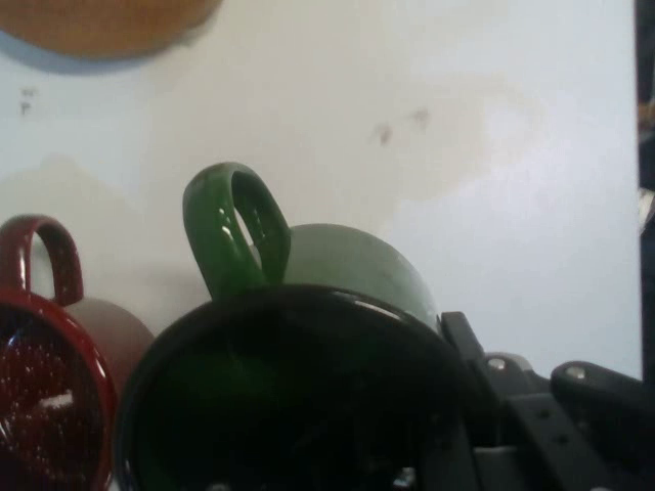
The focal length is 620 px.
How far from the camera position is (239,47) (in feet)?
1.03

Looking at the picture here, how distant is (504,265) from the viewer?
30.4 centimetres

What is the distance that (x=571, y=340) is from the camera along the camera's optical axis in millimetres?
301

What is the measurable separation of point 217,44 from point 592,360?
0.791ft

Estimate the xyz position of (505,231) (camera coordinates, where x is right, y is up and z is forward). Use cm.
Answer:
(8.7, 0.6, 30.6)

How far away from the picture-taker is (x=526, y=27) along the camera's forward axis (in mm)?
316

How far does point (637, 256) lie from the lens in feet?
1.00

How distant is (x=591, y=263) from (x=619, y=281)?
16mm

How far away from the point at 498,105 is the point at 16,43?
244 millimetres

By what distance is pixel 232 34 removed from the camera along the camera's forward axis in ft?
1.03

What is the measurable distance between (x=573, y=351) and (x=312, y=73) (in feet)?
0.61

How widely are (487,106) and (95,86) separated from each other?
0.643 feet

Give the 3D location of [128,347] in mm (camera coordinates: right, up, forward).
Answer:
(-78, -40, 244)

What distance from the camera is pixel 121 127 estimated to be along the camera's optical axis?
1.015ft

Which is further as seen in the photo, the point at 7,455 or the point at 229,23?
the point at 229,23

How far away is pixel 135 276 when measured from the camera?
30.3 cm

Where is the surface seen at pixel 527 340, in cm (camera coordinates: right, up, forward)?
(9.6, -4.6, 30.1)

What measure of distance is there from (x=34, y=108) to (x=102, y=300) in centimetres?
10.2

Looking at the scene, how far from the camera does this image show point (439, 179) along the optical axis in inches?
12.14
